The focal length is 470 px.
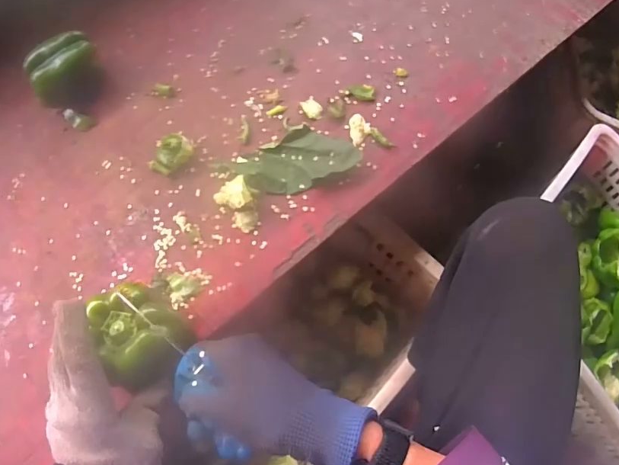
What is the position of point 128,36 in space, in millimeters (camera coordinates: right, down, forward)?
(-222, -263, 541)

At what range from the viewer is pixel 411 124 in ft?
1.60

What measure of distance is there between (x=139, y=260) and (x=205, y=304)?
8.3 centimetres

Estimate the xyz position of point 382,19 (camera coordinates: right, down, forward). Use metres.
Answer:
(0.099, -0.272, 0.551)

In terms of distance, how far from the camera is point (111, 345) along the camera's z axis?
32.5 centimetres

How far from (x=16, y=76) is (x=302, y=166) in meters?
0.41

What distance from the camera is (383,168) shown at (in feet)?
1.54

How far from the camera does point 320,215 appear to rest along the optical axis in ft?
1.49

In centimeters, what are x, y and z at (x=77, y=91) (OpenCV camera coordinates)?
(-25.6, -17.1, 47.5)

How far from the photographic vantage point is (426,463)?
0.911 ft

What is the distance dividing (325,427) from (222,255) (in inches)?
8.29

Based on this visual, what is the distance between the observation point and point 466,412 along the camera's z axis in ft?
1.06

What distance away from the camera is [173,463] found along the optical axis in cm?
55.6

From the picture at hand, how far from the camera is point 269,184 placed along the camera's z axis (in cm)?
45.5

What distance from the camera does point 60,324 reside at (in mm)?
292
